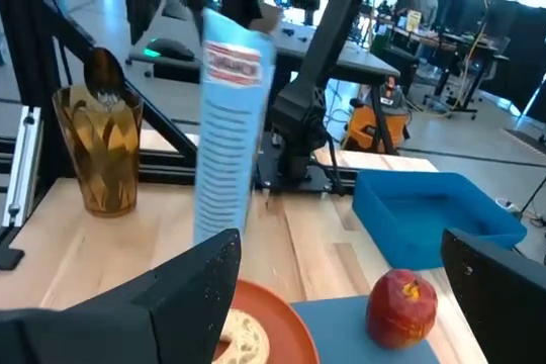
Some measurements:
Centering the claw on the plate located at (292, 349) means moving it 3.3 cm left and 21.1 cm down.
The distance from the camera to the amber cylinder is 37.6 cm.
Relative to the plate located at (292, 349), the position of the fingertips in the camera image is higher.
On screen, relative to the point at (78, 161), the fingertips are lower.
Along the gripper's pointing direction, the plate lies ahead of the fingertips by 14.9 cm.
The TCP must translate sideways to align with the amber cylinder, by 26.1 cm left.
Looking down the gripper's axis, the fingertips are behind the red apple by 17.5 cm.
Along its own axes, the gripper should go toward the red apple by 7.9 cm right and 17.2 cm down.
